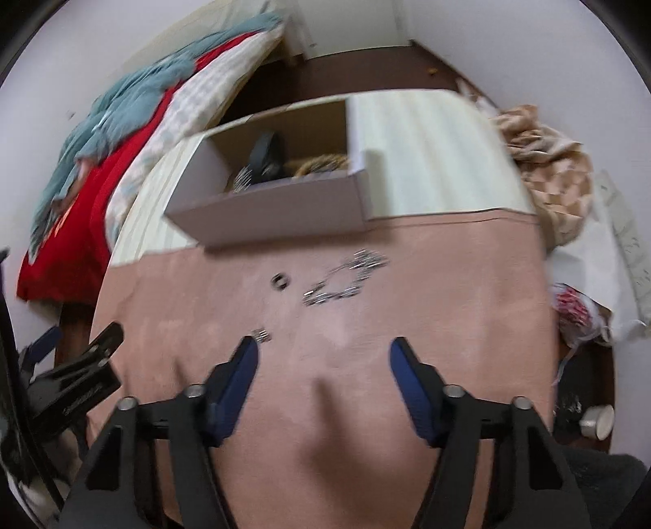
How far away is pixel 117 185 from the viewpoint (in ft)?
1.180

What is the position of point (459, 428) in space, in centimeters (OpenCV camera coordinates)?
(3.8, 4.3, 5.3)

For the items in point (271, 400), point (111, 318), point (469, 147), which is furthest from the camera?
point (111, 318)

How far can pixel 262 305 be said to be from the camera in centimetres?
21.1

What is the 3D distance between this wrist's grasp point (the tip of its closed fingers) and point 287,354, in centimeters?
7.0

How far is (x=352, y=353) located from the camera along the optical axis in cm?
17.7

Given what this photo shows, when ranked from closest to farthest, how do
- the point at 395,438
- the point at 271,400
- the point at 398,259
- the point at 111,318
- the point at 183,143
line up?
the point at 395,438 → the point at 271,400 → the point at 398,259 → the point at 111,318 → the point at 183,143

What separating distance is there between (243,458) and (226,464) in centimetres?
2.2

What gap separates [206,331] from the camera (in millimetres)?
214

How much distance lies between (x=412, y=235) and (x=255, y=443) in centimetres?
21.7

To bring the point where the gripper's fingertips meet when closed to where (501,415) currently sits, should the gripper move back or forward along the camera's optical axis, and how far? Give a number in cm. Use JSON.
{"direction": "back", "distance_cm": 7.2}

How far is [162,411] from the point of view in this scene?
63 millimetres

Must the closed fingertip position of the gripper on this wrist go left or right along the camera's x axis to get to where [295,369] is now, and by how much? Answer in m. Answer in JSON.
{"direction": "left", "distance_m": 0.023}

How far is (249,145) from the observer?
258mm

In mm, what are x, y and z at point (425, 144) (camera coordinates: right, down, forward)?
(117, -152, 244)

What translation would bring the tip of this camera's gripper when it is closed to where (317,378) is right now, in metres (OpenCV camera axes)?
(-0.006, 0.039, 0.046)

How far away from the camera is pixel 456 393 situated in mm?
68

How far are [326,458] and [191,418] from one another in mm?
132

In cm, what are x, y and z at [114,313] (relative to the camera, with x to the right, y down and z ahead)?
(-29.6, 5.2, 26.2)

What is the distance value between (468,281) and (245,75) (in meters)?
1.074

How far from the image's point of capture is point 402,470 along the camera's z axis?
0.132 metres

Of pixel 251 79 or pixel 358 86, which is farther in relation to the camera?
pixel 251 79

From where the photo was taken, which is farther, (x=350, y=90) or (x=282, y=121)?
(x=350, y=90)

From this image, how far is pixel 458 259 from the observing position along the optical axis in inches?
7.28

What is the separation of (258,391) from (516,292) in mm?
224

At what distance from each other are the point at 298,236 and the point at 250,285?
6.3 cm

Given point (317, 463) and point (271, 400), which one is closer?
point (317, 463)
